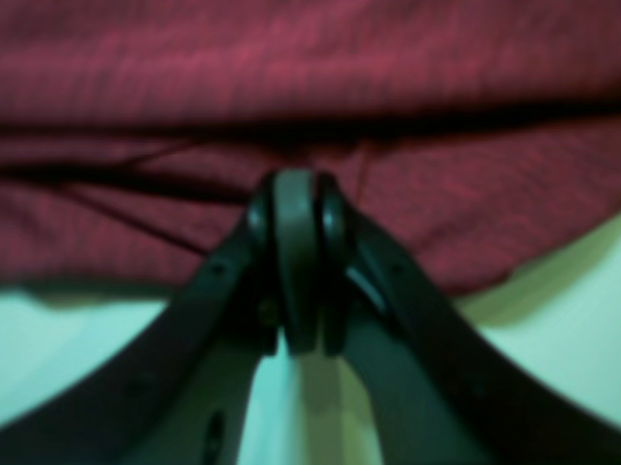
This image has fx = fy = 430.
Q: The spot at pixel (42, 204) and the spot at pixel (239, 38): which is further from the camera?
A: spot at pixel (239, 38)
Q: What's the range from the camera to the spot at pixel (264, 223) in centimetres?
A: 9.3
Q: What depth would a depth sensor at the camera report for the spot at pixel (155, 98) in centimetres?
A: 12.8
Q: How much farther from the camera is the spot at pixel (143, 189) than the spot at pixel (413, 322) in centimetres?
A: 6.1
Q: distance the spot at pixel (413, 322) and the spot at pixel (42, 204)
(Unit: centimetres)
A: 11.1
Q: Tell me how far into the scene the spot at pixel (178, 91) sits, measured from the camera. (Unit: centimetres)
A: 12.9
